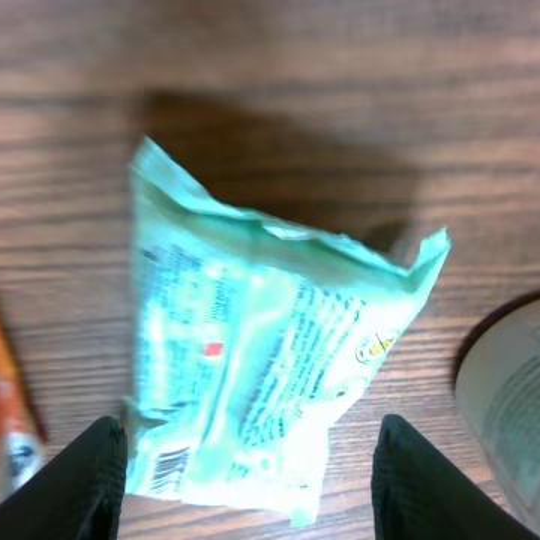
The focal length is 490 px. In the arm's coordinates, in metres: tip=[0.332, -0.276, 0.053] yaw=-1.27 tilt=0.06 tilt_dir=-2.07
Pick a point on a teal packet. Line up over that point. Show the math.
Teal packet: pixel (278, 309)
Where the gripper would land: (233, 347)
Offset right in the picture: about 0.010 m
Offset up in the picture: about 0.013 m
Picture right, in the arm's axes = (cos(yaw), sin(yaw)) = (cos(-1.27), sin(-1.27)) = (0.296, -0.955)
Picture up, in the arm's axes = (-sin(yaw), cos(yaw)) = (0.955, 0.296)
Move = offset right * picture right + offset up * picture up = 0.010 * (0.296, -0.955) + 0.013 * (0.955, 0.296) = (0.015, -0.006) m
Target = tip + move = (0.332, -0.276) + (0.015, -0.006) = (0.347, -0.282) m
Distance to move = sqrt(0.015^2 + (-0.006)^2) = 0.016 m
Lined up before the move (within 0.02 m)? 0.016 < 0.02, so yes
